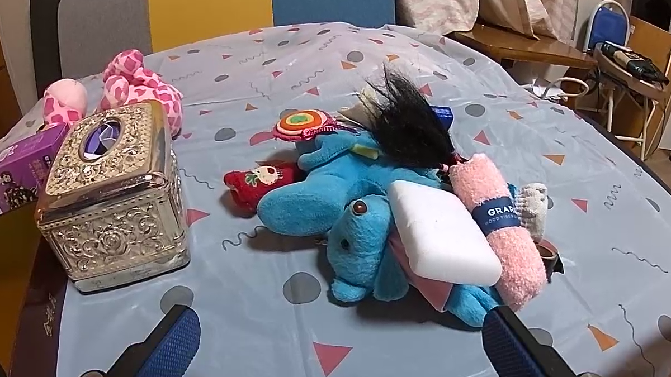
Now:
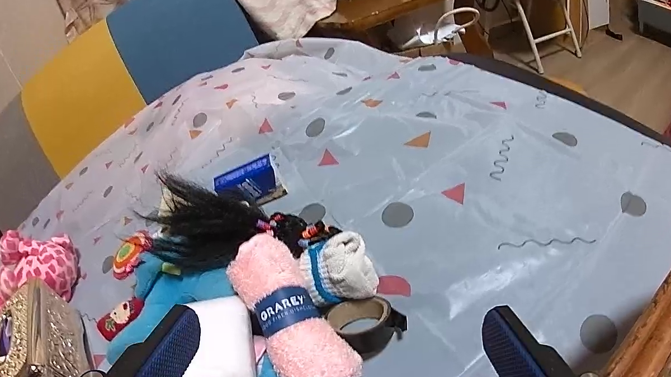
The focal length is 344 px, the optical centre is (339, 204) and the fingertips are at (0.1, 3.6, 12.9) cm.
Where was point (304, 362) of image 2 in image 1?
[527, 256]
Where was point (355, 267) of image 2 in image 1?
[542, 211]
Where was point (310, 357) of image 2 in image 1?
[530, 253]
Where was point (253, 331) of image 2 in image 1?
[475, 222]
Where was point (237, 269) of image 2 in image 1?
[471, 169]
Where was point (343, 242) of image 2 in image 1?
[539, 189]
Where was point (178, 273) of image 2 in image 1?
[374, 157]
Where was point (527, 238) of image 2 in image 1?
[629, 251]
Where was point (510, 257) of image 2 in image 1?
[618, 258]
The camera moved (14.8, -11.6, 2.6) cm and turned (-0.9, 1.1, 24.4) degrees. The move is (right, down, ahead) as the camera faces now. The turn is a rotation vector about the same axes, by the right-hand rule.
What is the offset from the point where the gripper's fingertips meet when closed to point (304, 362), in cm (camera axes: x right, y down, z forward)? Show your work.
Match in image 1: (527, 256)
Lens distortion: too large to triangulate
Depth by eye ~ 18.9 cm
Right of the camera ~ -2.1 cm
Down from the camera ~ 9.4 cm
From the fingertips = (right, down, depth) - fingertips = (-2.1, 9.4, 18.9) - (0.1, 3.6, 12.9) = (-2.2, 5.8, 6.0) cm
Between the fingers? no
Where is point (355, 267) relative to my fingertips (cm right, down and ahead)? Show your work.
Match in image 1: (542, 211)
Lens distortion: too large to triangulate
Depth by eye ~ 24.0 cm
Right of the camera = (x - centre x) * depth / focal length = (355 - 339) * 24.0 / 344 = 1.1 cm
Down from the camera = (y - centre y) * depth / focal length = (267 - 204) * 24.0 / 344 = 4.4 cm
From the fingertips = (right, down, depth) - fingertips = (1.1, 4.4, 24.0) - (0.1, 3.6, 12.9) = (1.0, 0.8, 11.1) cm
Between the fingers? no
